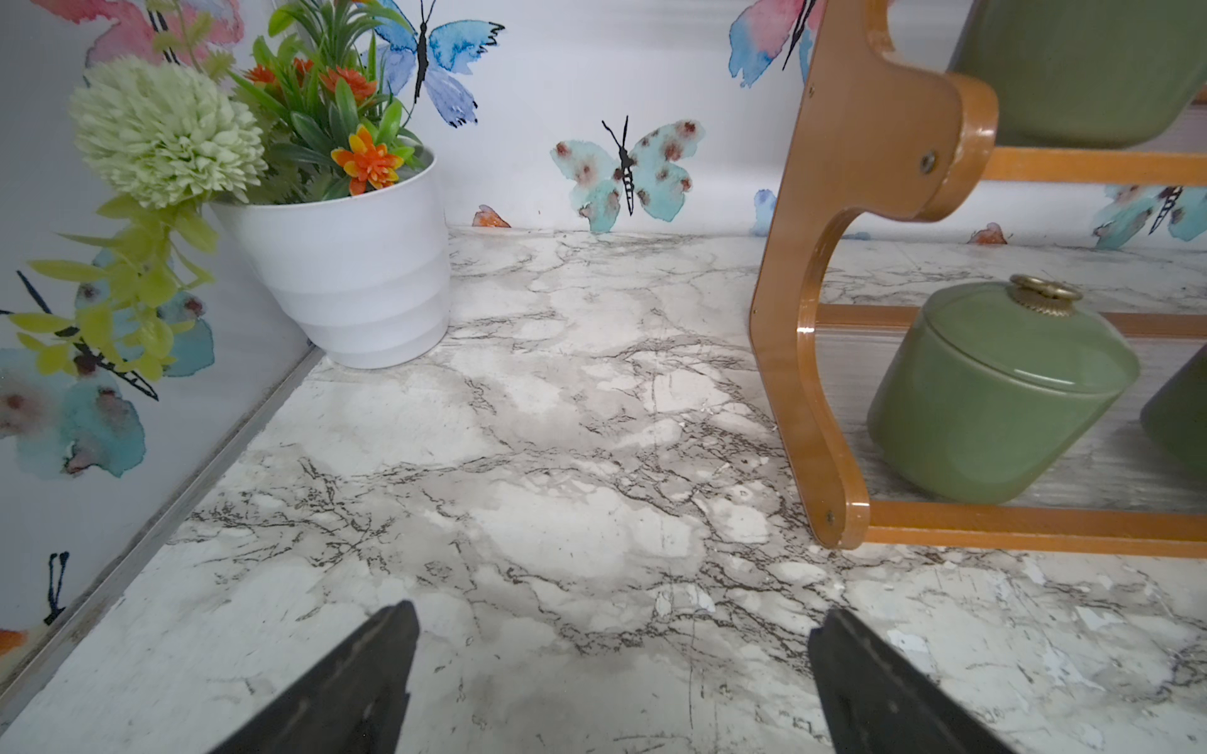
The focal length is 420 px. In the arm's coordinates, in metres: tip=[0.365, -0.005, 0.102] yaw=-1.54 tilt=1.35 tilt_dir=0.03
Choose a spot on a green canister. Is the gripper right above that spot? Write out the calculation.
Green canister: pixel (1012, 367)
Going straight down, the gripper lands at: (605, 740)
Gap right in the image: about 0.153 m
Gap up in the image: about 0.086 m
Image right, in the arm's axes = (cos(yaw), sin(yaw)) = (cos(-1.54), sin(-1.54)) = (0.031, -1.000)
Image up, in the arm's axes = (-sin(yaw), cos(yaw)) = (1.000, 0.031)
Move = gap right * image right + gap up * image up = 0.153 * (0.031, -1.000) + 0.086 * (1.000, 0.031) = (0.091, -0.150) m
Goal = tip + move = (0.365, -0.005) + (0.091, -0.150) = (0.456, -0.155) m
Length of the move = sqrt(0.091^2 + (-0.150)^2) = 0.175 m
Lined up (within 0.02 m)? 0.175 >= 0.02, so no
